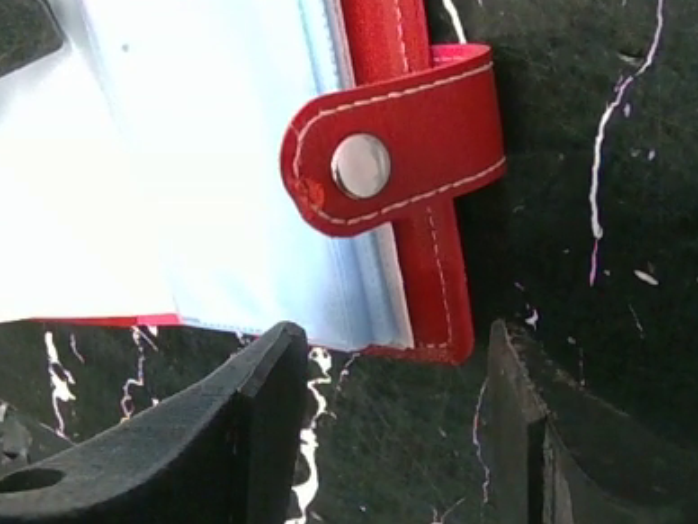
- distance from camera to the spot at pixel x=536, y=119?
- 13.8 centimeters.
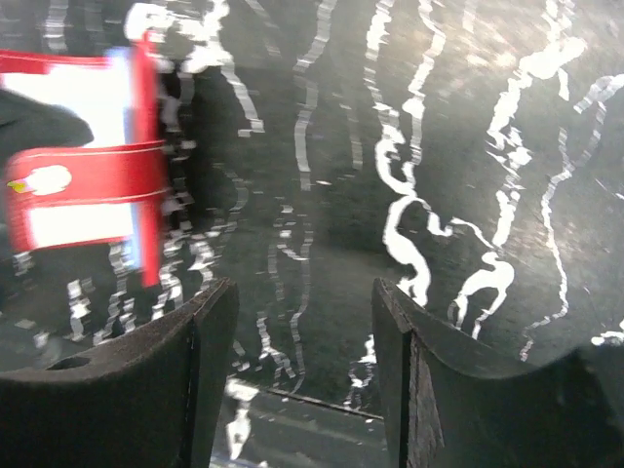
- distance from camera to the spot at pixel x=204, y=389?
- 10.5 centimeters.
